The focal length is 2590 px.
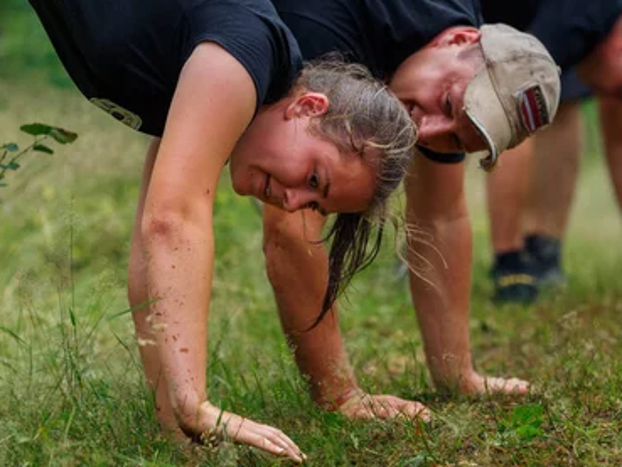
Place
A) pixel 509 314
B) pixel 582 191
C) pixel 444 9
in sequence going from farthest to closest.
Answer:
pixel 582 191 > pixel 509 314 > pixel 444 9

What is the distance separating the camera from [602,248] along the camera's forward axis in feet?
47.5

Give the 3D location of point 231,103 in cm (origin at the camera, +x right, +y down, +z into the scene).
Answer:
(-15, -25, 504)

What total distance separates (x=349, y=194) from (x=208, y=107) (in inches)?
23.6

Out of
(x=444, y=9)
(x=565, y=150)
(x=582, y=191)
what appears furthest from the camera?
(x=582, y=191)

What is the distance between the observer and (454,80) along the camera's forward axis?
617cm

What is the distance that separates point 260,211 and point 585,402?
1824 millimetres

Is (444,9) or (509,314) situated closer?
(444,9)

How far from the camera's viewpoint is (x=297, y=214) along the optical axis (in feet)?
20.7

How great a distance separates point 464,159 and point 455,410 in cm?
133

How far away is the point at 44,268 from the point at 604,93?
236 centimetres

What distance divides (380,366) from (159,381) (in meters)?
1.65

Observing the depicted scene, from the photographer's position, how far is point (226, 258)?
967 cm

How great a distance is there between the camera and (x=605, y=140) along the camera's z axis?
1184 centimetres

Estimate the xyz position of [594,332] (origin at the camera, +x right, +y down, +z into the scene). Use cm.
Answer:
(87, 30, 795)

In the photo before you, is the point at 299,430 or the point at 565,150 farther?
the point at 565,150

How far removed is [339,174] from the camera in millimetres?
5450

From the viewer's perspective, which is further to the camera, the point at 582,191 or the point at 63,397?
the point at 582,191

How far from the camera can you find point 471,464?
518 centimetres

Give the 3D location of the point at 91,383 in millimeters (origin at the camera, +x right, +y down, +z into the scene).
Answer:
(-501, 343, 5910)

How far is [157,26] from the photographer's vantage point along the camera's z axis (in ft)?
17.9

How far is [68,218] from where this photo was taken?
19.2 feet

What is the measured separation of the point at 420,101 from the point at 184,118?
4.50 feet
